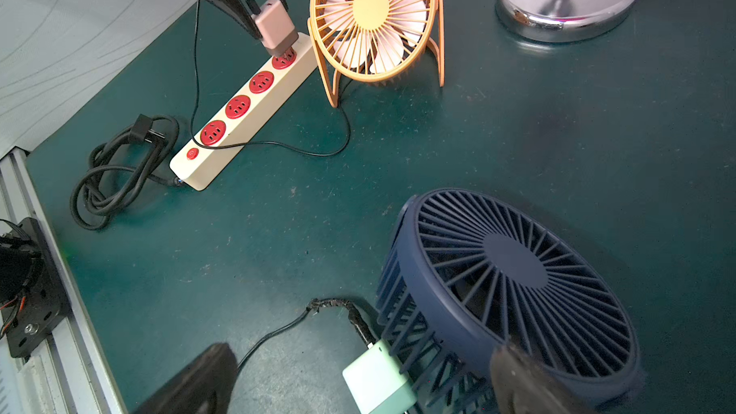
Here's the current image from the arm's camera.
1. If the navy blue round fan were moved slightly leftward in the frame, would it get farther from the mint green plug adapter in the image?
no
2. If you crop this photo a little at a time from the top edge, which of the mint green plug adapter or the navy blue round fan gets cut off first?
the navy blue round fan
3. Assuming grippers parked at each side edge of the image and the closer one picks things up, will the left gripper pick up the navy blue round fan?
no
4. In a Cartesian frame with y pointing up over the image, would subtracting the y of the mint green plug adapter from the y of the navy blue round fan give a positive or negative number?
positive
